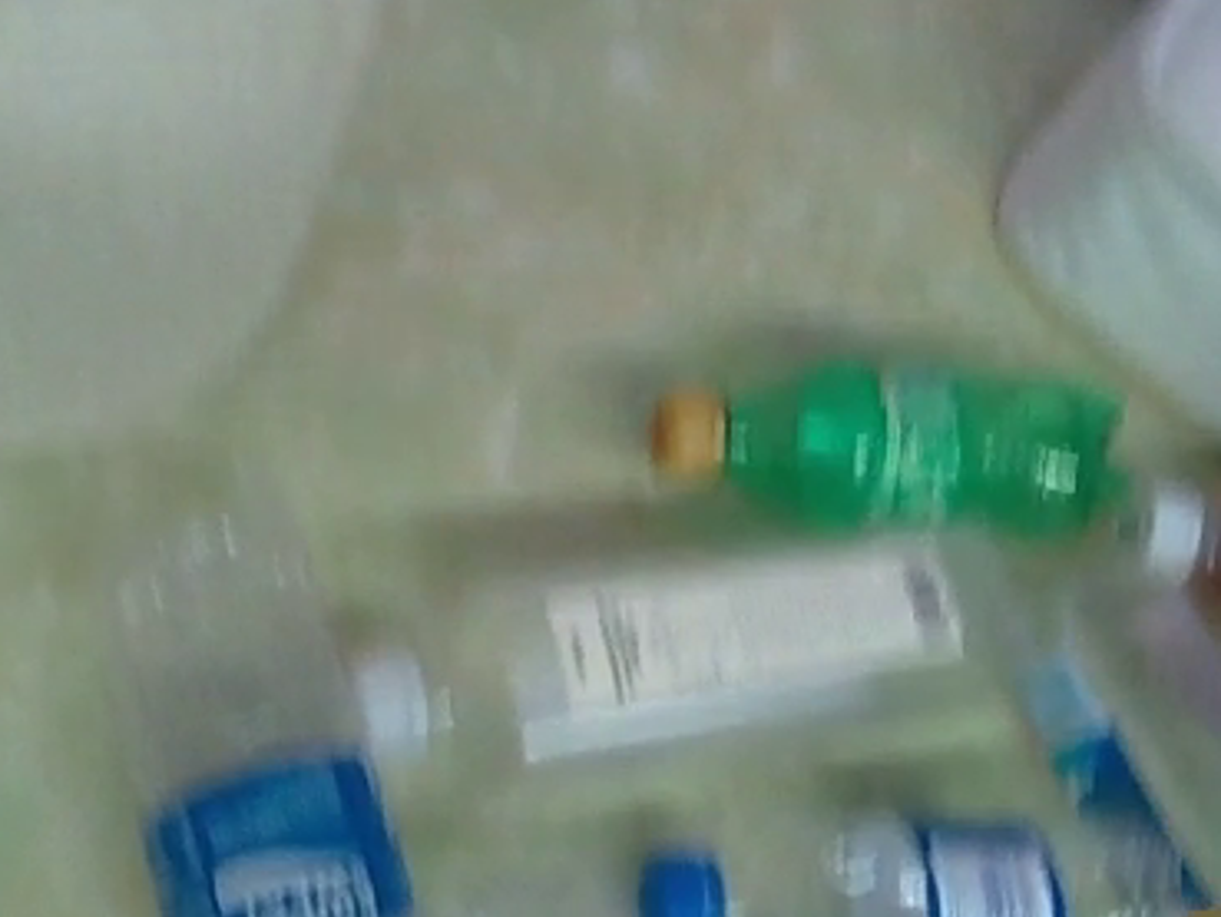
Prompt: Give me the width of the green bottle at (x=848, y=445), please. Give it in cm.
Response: 5.0 centimeters

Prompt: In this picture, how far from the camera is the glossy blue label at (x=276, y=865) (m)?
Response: 0.315 meters

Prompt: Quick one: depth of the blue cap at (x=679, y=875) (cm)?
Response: 36.5 centimeters

